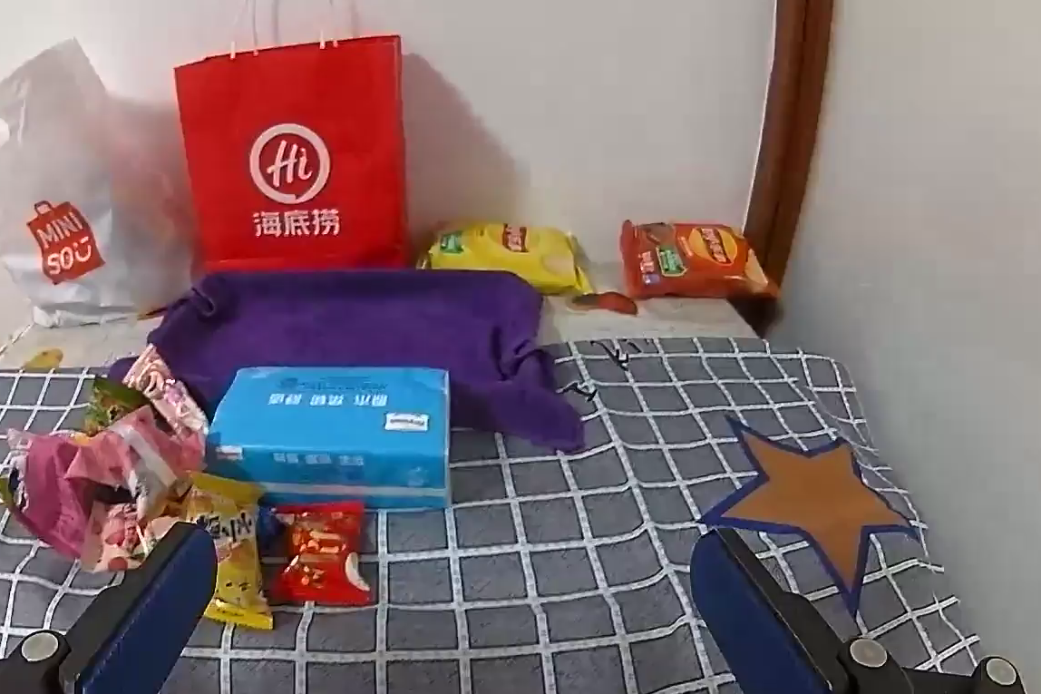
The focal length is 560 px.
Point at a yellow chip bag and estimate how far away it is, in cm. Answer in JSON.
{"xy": [536, 252], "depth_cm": 61.0}
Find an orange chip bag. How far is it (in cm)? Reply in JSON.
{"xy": [667, 257], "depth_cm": 61.5}
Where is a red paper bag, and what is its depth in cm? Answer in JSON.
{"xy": [289, 134], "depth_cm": 49.9}
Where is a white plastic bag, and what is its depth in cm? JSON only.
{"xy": [78, 216], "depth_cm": 48.3}
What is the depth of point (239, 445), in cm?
32.4
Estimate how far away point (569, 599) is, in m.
0.298
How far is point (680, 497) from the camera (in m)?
0.355
